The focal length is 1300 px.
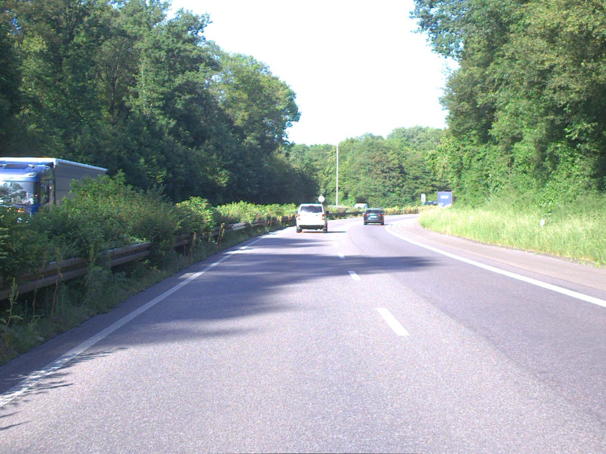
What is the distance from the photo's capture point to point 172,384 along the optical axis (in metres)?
11.2

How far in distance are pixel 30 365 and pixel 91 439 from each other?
4.10m

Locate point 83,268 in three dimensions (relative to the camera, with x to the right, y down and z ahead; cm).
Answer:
(-329, 62, 1943)

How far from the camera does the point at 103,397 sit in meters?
10.5

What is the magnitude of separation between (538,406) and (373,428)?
1.81 metres

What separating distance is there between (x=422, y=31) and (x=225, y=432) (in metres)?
70.6

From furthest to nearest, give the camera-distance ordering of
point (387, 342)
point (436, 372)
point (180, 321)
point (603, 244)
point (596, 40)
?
point (596, 40)
point (603, 244)
point (180, 321)
point (387, 342)
point (436, 372)

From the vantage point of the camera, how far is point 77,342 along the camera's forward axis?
14.6m

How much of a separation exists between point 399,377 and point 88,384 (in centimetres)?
277

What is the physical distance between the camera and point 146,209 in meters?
29.6

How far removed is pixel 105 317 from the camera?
1794 cm

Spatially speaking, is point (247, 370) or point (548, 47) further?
point (548, 47)

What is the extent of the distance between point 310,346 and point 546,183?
55.3m

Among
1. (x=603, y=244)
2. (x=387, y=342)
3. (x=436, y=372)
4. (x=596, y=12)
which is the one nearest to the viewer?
(x=436, y=372)

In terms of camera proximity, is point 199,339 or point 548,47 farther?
point 548,47

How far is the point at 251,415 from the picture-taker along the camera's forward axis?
9565mm

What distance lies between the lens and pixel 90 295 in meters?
18.8

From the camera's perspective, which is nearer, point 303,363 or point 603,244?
point 303,363

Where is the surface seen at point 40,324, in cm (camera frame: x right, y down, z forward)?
(-308, 113, 1524)

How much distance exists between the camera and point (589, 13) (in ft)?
123

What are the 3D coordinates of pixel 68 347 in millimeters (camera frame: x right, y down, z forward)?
(-2538, 1292, 14062)

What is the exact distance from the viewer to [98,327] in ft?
53.5

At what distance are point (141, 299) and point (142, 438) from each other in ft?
41.9
